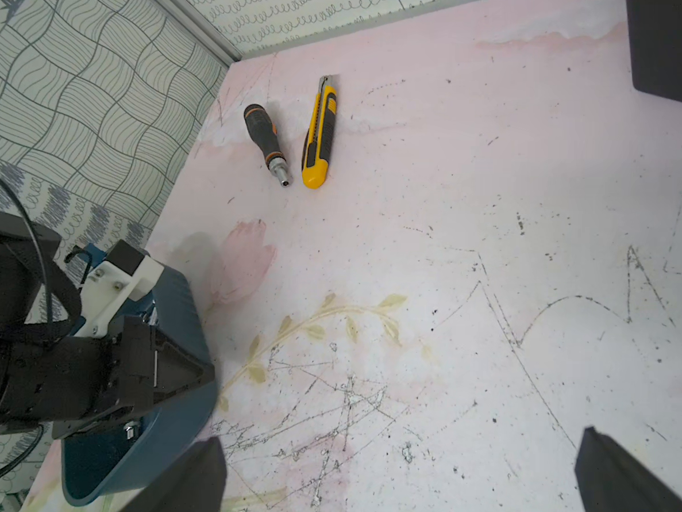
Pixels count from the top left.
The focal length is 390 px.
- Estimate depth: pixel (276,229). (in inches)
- Approximately 19.1 inches.
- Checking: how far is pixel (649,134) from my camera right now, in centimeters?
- Estimated at 25.7 centimeters.
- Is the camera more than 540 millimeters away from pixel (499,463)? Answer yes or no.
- no
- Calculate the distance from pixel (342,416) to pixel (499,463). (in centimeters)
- Straight line: 13.4 centimeters.
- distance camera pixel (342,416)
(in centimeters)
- Pixel (342,416) sits about 33.7 centimeters away.
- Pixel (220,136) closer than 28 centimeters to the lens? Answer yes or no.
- no
